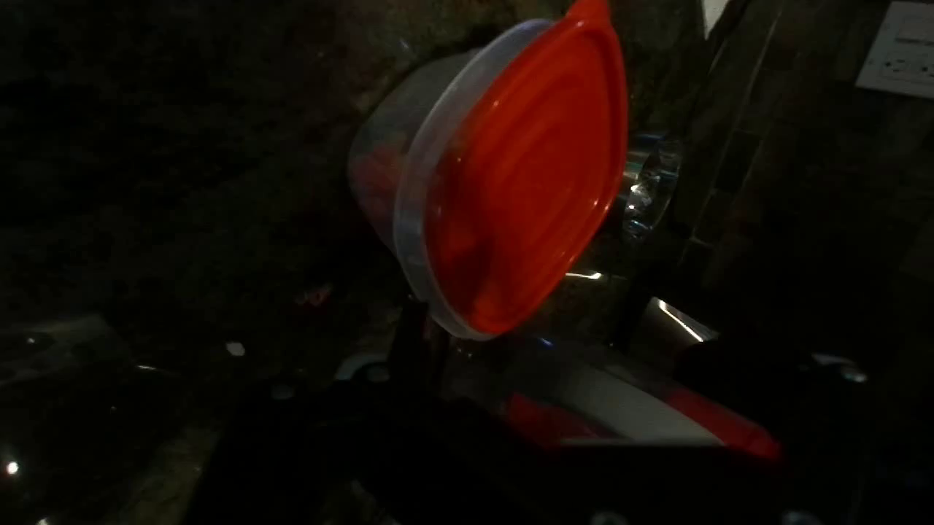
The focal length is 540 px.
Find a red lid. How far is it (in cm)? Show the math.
Pixel: (530, 166)
Endpoints: (444, 294), (620, 51)
Apparent size = sqrt((620 - 444)^2 + (294 - 51)^2) = 300 px
Real size: about 15.6 cm
Depth = focal length * real size / apparent size = 540 * 15.6 / 300 = 28.1 cm
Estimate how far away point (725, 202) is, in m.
0.895
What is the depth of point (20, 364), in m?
0.213
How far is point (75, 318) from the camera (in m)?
0.222
